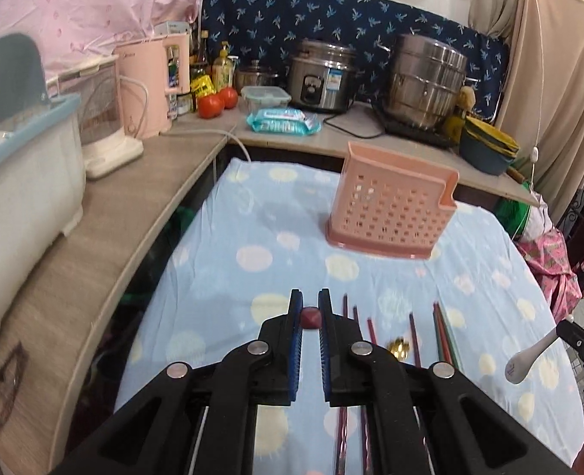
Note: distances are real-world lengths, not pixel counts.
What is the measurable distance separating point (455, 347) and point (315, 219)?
0.972 feet

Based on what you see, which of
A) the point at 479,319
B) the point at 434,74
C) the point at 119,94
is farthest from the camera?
the point at 434,74

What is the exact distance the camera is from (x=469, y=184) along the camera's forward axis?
25.11 inches

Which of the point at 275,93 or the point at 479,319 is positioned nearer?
the point at 479,319

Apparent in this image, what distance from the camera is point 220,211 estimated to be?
0.423 meters

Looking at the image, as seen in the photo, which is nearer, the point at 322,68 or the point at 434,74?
the point at 434,74

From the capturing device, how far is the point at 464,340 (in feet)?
0.939

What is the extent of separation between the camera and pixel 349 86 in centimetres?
82.6

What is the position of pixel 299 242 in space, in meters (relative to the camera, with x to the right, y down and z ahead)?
(0.011, 0.008, 0.390)

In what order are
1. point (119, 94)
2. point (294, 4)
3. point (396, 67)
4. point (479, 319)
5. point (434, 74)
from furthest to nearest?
1. point (294, 4)
2. point (396, 67)
3. point (434, 74)
4. point (119, 94)
5. point (479, 319)

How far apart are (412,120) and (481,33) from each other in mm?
706

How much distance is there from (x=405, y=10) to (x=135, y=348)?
134.0 cm

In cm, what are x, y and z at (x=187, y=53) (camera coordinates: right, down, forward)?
(-24.6, -41.0, 45.9)

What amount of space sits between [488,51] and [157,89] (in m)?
1.324

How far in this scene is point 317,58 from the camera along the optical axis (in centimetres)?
72.9

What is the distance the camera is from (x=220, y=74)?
848mm

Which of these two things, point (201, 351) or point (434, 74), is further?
point (434, 74)

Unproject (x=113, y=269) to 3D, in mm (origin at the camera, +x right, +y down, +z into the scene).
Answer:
(-212, 39, 260)

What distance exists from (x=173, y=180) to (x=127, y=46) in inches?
13.85

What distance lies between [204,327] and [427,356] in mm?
267

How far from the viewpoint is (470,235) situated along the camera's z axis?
46.9cm

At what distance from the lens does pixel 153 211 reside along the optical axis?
0.344 meters

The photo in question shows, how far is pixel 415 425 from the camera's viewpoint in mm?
41
